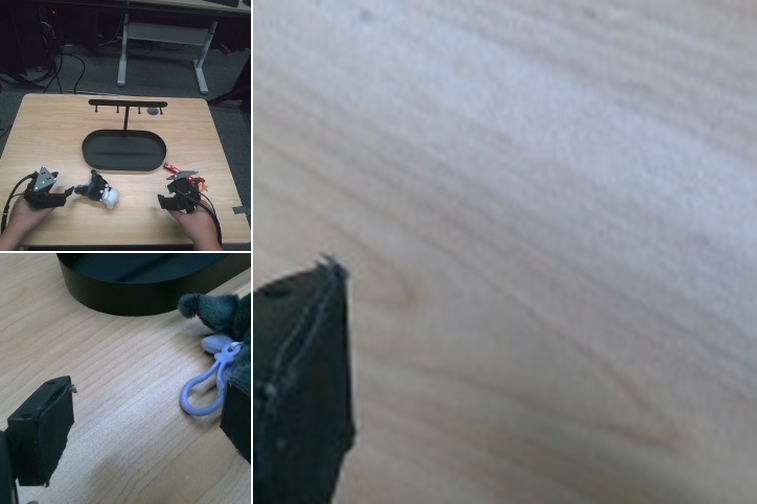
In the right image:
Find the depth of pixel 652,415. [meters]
Approximately 0.137 meters.
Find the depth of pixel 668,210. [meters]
Approximately 0.147 meters.
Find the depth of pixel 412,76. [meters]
Approximately 0.153 meters.
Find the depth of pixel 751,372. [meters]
Approximately 0.139 meters.
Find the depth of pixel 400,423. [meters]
Approximately 0.137 meters.
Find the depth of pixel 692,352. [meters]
Approximately 0.140 meters.
